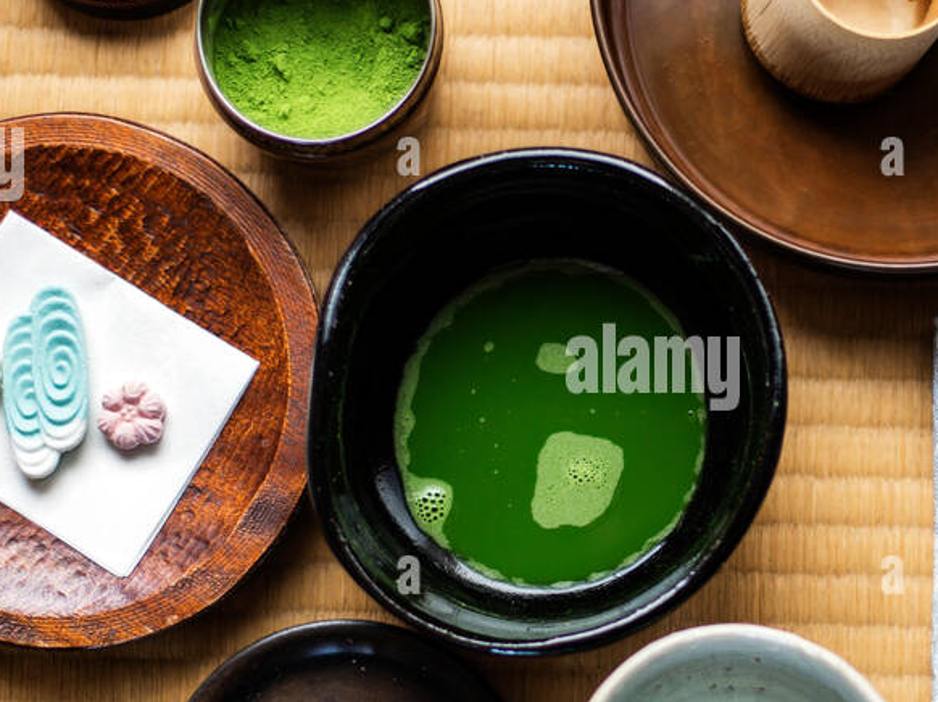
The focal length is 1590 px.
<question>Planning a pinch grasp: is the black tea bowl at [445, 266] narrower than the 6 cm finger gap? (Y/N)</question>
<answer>N</answer>
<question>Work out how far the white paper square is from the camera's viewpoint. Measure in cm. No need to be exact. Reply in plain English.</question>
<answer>Approximately 42 cm.</answer>
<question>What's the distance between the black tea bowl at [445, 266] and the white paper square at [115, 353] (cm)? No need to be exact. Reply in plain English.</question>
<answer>About 9 cm apart.</answer>
